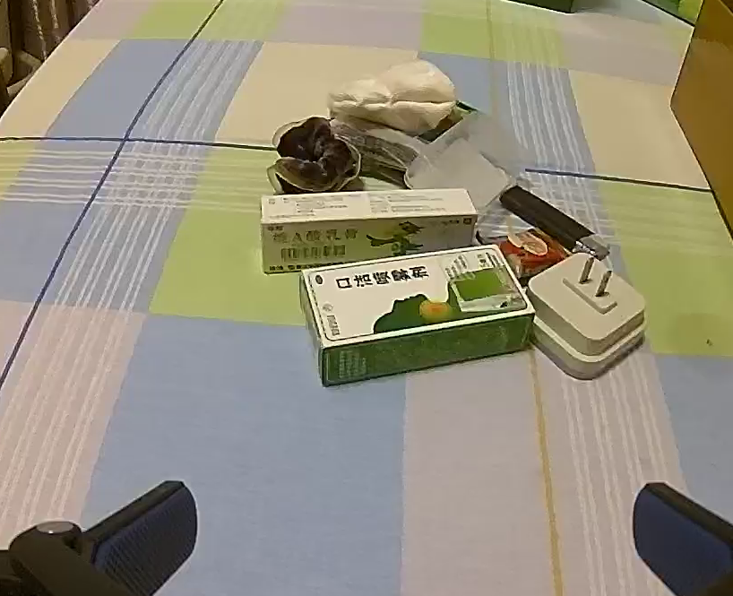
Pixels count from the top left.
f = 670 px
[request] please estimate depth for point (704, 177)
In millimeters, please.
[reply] roughly 512 millimeters
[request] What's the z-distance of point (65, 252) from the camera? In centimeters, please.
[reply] roughly 41.1 centimeters
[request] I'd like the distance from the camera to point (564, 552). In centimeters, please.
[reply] roughly 28.8 centimeters
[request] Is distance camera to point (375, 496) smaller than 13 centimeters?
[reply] no
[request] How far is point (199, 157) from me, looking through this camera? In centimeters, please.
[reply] roughly 48.6 centimeters
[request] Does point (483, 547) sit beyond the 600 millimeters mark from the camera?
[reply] no
